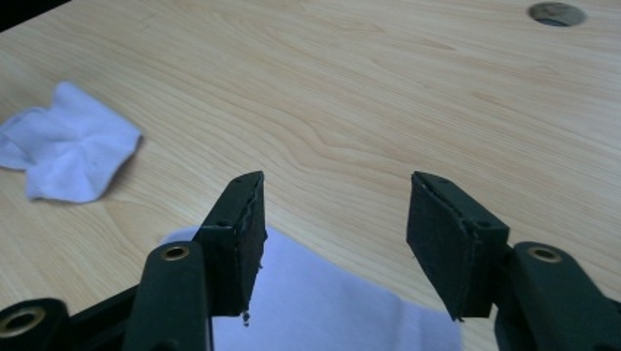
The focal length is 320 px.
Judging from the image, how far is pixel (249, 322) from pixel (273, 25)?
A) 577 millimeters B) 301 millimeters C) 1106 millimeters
B)
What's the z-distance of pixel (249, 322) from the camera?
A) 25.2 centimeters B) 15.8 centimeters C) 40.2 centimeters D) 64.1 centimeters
B)
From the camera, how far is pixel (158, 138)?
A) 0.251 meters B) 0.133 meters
A)
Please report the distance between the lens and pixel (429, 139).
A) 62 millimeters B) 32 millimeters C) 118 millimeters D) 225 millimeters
D)
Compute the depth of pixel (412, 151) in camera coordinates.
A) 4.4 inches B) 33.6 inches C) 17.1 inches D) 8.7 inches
D)
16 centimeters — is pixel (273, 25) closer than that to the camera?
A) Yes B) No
B)
